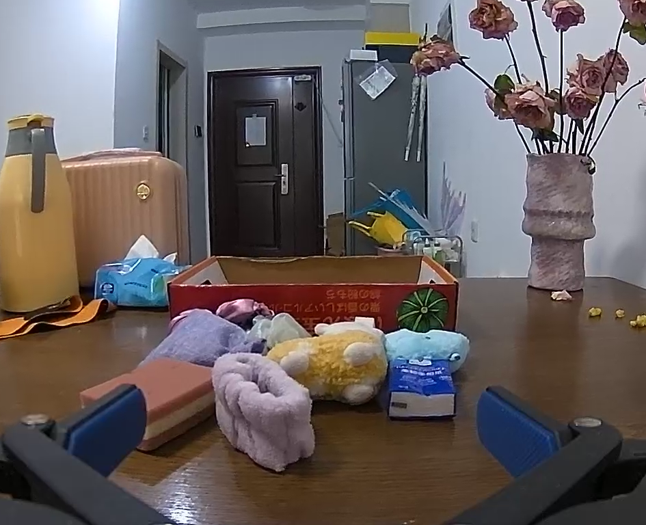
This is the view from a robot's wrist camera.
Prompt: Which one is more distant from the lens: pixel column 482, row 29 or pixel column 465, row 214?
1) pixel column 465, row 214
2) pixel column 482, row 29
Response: 1) pixel column 465, row 214

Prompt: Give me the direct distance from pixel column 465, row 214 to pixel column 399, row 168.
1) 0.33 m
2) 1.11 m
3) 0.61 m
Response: 2) 1.11 m

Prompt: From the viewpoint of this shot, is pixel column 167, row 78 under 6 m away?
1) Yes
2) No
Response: 1) Yes

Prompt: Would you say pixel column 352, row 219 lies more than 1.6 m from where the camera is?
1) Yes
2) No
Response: 1) Yes

